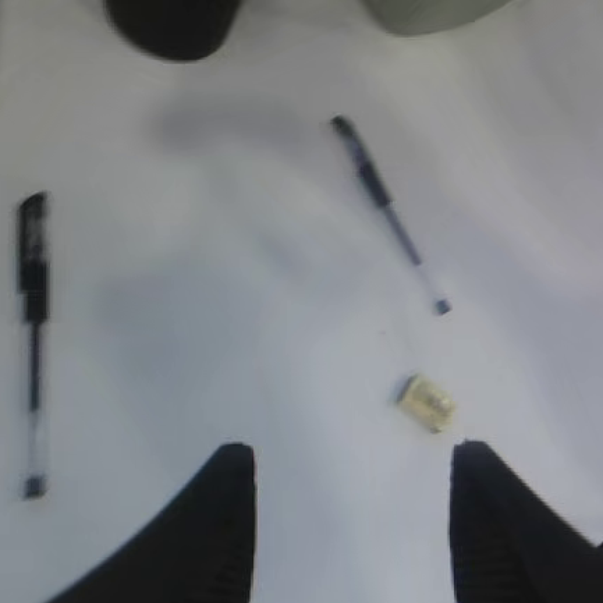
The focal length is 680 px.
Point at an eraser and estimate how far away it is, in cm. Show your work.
Position in the image: (426, 403)
Edge pixels: (404, 386), (450, 421)
Size in pixels = √((450 - 404)² + (421 - 386)²) = 58 px
Physical size ≈ 3.7 cm
Distance from the camera = focal length × physical size / size in pixels = 680 × 3.7 / 58 = 43.4 cm
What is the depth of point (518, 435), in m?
0.447
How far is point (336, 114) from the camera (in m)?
0.464
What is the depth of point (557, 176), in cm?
53.7
